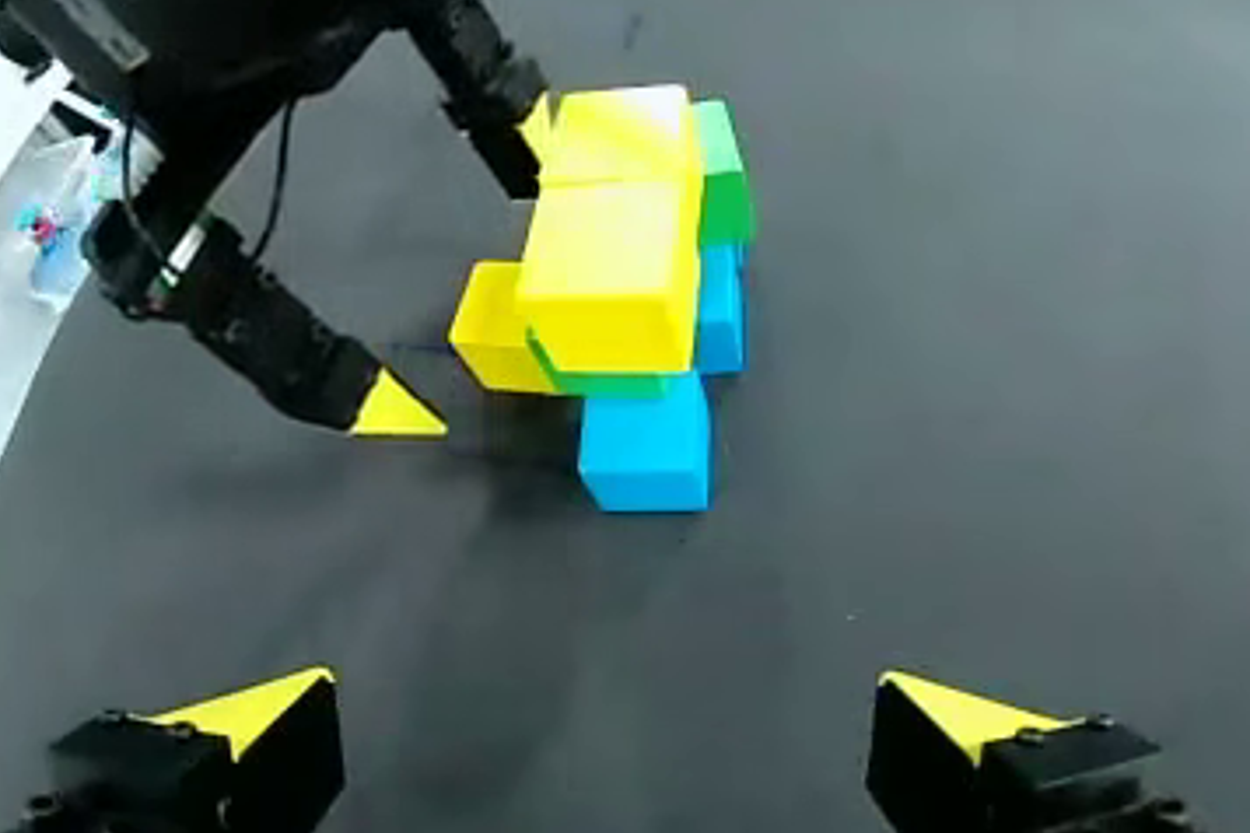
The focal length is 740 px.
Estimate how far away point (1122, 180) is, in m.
0.22
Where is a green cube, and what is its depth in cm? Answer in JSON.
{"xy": [726, 204], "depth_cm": 19.5}
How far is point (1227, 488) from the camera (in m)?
0.17
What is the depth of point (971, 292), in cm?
21.6
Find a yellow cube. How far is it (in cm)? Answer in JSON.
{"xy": [484, 330], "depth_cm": 21.8}
